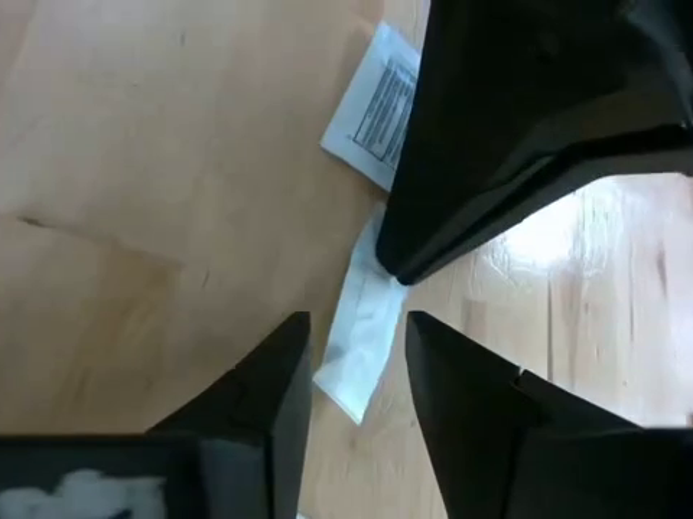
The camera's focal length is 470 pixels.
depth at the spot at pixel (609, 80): 0.08 meters
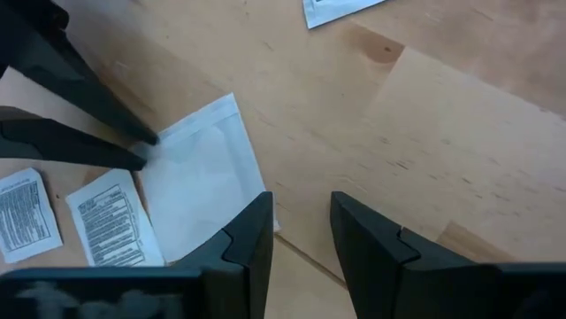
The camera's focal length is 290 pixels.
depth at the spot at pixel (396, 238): 0.07 meters
